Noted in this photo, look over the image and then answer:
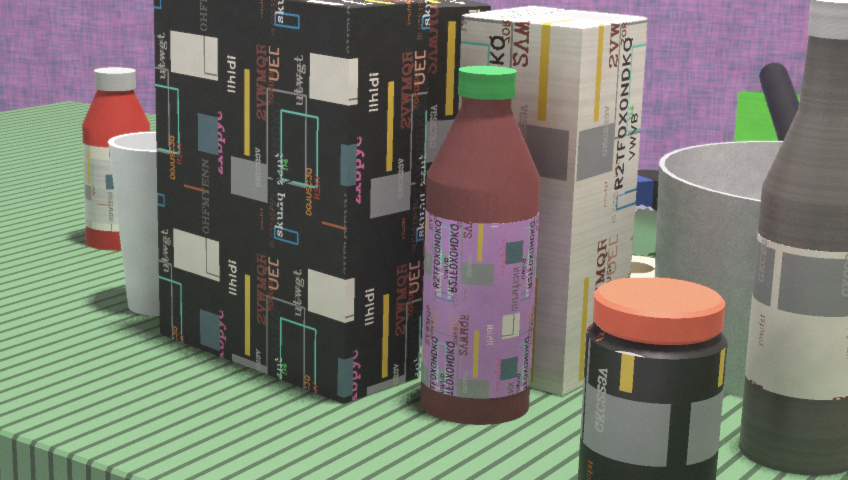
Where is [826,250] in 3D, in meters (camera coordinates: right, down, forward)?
(0.192, 0.005, 0.698)

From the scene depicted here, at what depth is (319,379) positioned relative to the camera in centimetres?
81.3

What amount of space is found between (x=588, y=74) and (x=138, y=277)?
0.332 metres

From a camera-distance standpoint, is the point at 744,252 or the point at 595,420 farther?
the point at 744,252

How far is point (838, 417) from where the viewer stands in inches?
28.40

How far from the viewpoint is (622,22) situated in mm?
804

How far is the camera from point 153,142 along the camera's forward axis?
0.967m

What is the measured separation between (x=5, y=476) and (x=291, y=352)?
6.60 inches

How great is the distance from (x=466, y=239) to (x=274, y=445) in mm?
144

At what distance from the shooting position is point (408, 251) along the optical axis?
0.818 meters

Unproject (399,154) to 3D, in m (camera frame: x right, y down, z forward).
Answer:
(-0.013, -0.046, 0.797)

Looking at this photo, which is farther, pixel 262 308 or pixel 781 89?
pixel 781 89

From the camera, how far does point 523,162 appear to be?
29.86 inches

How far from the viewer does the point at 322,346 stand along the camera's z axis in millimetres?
807

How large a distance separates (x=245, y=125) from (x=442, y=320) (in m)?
0.160

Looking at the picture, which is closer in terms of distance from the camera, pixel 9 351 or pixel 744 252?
pixel 744 252

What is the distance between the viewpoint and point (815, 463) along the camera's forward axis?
0.726 meters
